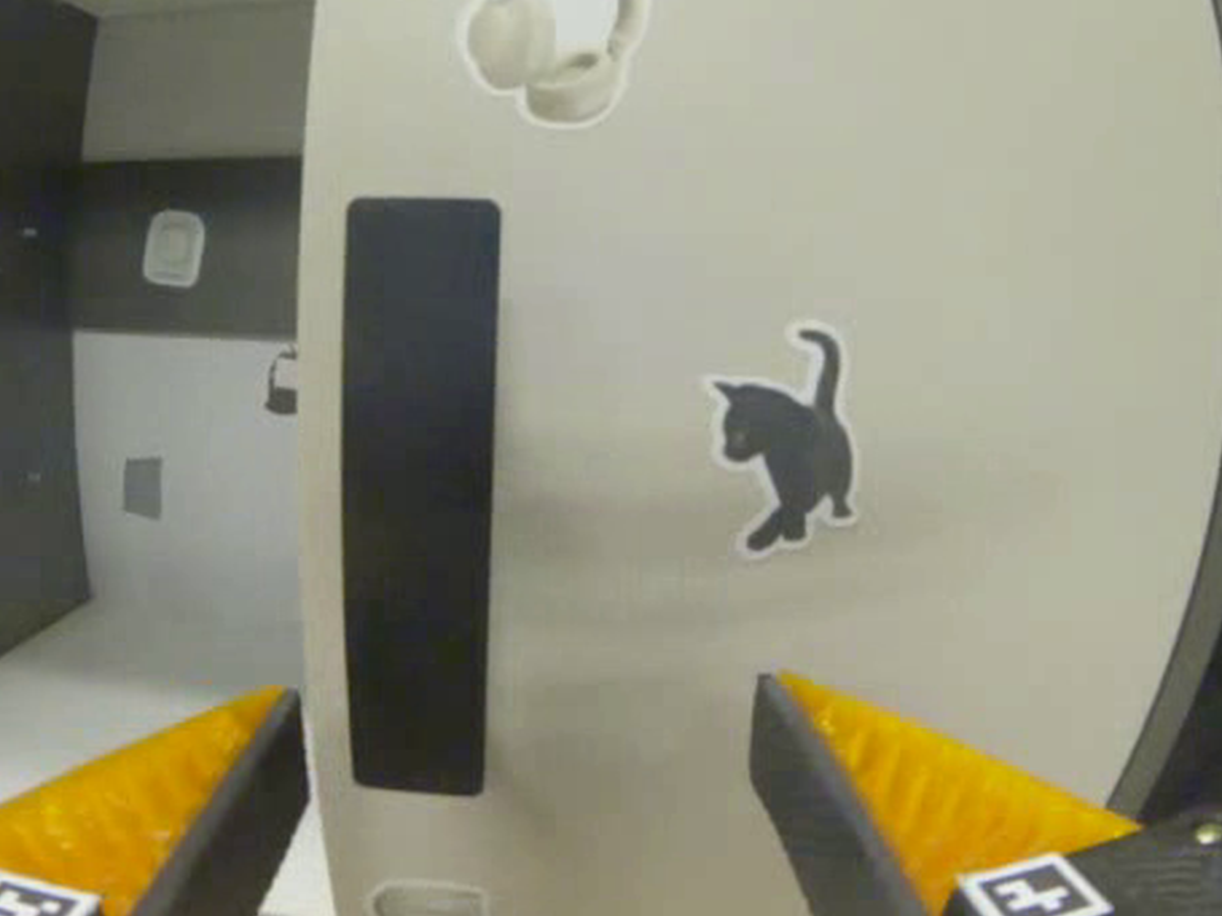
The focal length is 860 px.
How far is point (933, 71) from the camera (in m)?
0.178
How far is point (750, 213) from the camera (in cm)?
18.4
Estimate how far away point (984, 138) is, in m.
0.179
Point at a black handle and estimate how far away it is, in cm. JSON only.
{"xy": [423, 243], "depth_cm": 15.3}
